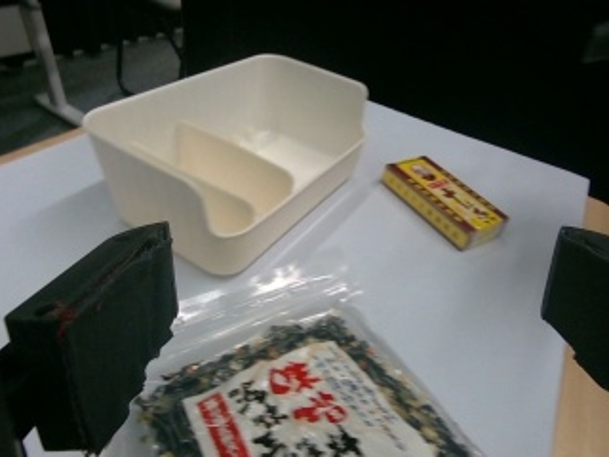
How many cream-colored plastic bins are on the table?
One
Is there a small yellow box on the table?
Yes, there is a small yellow box on the table.
At what distance from the camera does the bag at pixel [318, 400] appear?
approx. 222 mm
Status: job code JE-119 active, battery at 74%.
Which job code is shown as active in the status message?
The active job code is JE-119.
Could you estimate how far the surface at [594, 305] is from the camera?
approx. 75 mm
Depth of the surface at [181, 75] from the viewer?
approx. 1664 mm
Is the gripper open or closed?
The gripper is open.
